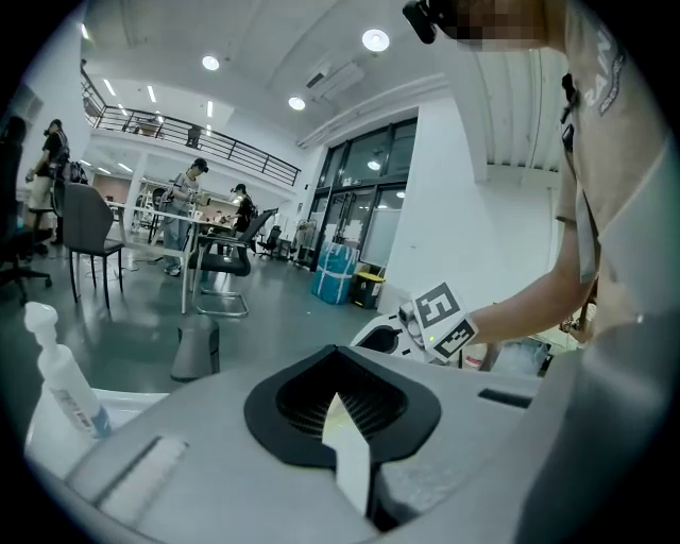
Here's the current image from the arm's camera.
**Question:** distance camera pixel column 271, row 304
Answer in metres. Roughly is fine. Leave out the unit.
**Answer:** 1.82

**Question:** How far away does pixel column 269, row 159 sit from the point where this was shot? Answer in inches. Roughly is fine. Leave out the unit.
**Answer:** 198

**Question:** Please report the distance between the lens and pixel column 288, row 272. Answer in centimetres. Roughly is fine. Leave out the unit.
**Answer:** 387

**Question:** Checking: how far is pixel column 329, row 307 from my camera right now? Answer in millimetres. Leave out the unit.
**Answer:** 2278

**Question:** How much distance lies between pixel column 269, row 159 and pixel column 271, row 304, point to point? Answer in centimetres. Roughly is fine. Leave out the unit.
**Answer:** 579

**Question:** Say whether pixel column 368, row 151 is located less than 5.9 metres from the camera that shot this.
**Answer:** yes

